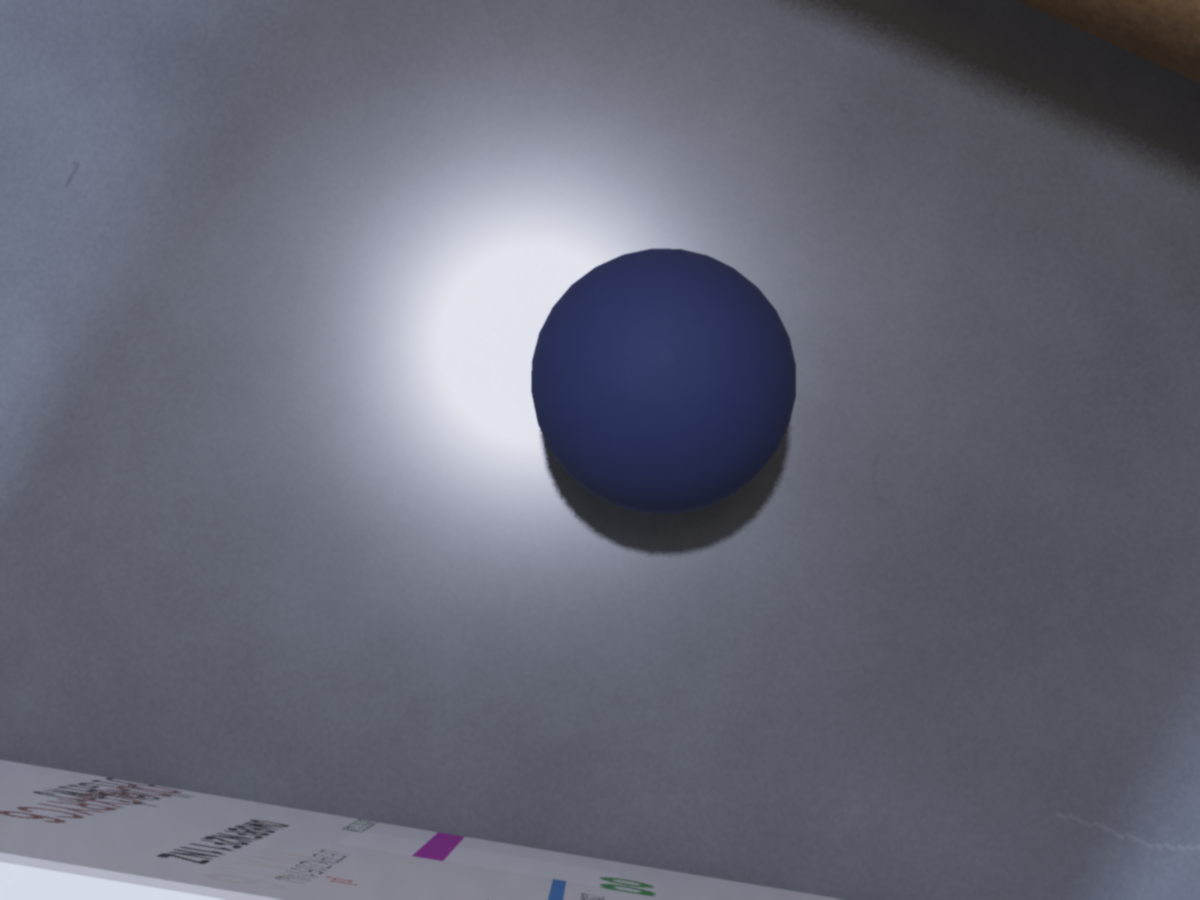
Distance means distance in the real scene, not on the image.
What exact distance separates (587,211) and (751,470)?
0.190ft

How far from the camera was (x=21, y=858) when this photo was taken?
0.175 meters

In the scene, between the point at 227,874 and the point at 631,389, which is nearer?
the point at 227,874

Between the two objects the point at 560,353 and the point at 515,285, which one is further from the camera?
the point at 515,285

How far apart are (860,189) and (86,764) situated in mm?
155

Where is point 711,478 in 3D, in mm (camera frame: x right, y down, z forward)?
(16, 4, 247)

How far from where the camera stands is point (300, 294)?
28.2 centimetres

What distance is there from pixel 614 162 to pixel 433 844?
0.113m

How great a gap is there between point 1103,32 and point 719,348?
0.317ft

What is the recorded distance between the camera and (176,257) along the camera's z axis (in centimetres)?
28.2

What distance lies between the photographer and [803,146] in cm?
28.5

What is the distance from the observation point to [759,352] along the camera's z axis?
0.245m

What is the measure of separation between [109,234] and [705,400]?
0.354ft

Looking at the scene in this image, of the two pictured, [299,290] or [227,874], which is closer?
[227,874]

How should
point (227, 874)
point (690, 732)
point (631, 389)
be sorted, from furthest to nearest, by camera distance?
point (690, 732), point (631, 389), point (227, 874)

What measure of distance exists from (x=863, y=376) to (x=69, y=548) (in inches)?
5.14

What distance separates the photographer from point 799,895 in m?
0.263

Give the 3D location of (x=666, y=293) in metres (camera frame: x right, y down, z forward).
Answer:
(0.009, -0.022, 0.243)

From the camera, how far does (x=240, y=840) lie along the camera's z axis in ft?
0.715

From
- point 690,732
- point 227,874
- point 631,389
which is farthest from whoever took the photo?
point 690,732

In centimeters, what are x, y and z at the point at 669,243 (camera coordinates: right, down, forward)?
(1.1, -3.4, 28.3)

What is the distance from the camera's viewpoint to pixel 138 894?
0.174 meters

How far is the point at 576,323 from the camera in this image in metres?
0.246
